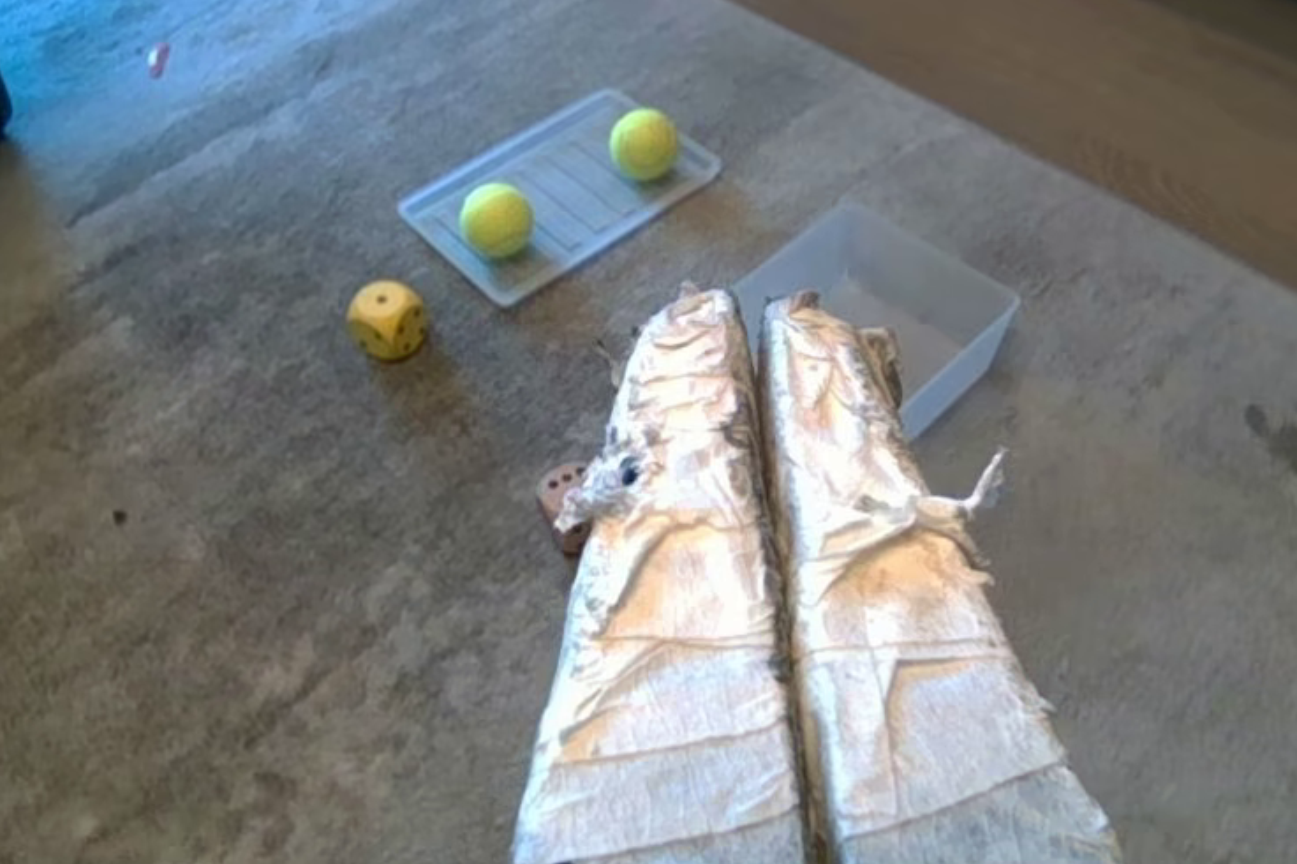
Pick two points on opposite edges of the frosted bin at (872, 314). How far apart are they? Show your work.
Actual size ~ 20.1 cm
Edges: (770, 258), (981, 375)
Apparent size = sqrt((981 - 770)**2 + (375 - 258)**2) = 241 px
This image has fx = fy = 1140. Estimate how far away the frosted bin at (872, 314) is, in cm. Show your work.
Depth = focal length * actual size / apparent size = 1140 * 20.1 / 241 = 95.1 cm
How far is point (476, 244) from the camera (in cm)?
101.7
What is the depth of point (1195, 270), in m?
0.987
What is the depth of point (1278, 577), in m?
0.798
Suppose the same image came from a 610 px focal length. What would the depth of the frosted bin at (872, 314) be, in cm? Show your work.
Depth = focal length * actual size / apparent size = 610 * 20.1 / 241 = 50.9 cm
